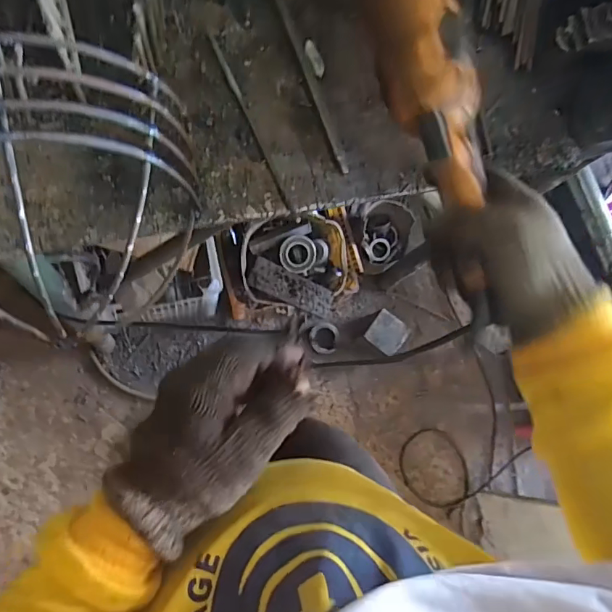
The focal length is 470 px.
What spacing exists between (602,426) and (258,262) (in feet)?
2.906

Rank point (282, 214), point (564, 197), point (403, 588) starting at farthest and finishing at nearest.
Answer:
point (564, 197)
point (282, 214)
point (403, 588)

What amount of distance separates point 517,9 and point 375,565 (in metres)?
0.544

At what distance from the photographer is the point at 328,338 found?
4.275 feet

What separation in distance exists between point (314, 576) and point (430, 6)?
0.377 m

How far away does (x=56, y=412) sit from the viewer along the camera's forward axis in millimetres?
1144

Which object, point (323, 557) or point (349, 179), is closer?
point (323, 557)

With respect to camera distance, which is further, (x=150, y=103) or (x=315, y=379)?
(x=315, y=379)

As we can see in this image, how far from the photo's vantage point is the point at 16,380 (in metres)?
1.132

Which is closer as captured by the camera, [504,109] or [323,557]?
[323,557]

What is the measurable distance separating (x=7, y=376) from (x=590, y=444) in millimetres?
1243

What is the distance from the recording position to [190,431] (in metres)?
0.258

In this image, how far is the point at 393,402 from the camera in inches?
54.24

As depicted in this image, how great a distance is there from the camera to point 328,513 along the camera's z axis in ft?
0.948

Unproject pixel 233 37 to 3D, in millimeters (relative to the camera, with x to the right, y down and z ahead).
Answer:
(-72, -254, 474)

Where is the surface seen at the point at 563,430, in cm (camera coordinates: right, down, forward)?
(18.1, 9.0, 35.3)

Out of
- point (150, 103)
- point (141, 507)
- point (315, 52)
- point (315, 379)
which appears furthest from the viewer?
point (315, 379)

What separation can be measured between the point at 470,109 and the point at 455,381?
108.4 cm

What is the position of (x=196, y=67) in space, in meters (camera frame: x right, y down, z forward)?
(-0.105, -0.221, 0.457)

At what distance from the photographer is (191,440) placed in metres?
0.256

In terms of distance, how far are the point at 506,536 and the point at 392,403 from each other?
449mm

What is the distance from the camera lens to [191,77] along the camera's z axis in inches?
17.90

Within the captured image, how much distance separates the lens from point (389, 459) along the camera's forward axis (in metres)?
1.323
